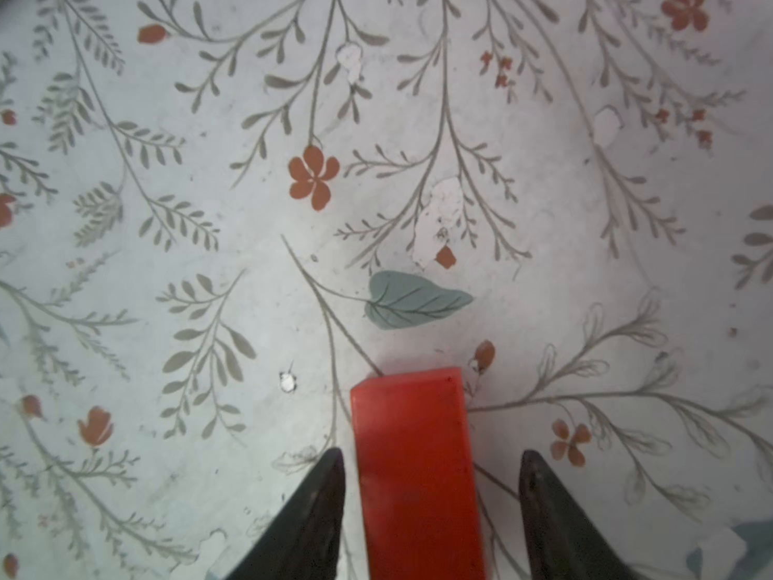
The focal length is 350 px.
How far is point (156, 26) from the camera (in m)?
0.125
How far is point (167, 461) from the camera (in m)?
0.112
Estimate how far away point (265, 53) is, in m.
0.120
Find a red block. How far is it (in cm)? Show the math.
Position in the image: (410, 415)
Endpoints: (361, 492), (474, 479)
Size in the image = sqrt((474 - 361)**2 + (492 - 479)**2) = 114 px
Actual size ~ 2.9 cm
Depth = focal length * actual size / size in the image = 350 * 2.9 / 114 = 8.9 cm
